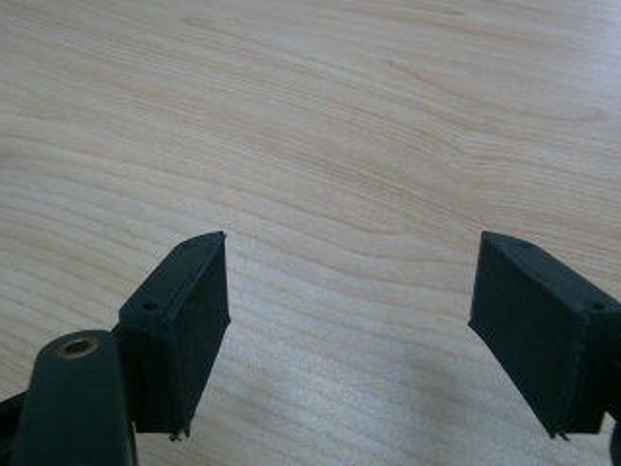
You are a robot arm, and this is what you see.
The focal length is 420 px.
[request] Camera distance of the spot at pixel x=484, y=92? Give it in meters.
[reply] 0.194 m
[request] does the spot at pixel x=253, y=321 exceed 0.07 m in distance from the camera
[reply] Yes
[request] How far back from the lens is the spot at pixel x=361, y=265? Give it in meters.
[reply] 0.147 m
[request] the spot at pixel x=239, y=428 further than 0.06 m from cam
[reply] Yes
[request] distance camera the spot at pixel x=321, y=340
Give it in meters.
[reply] 0.133 m
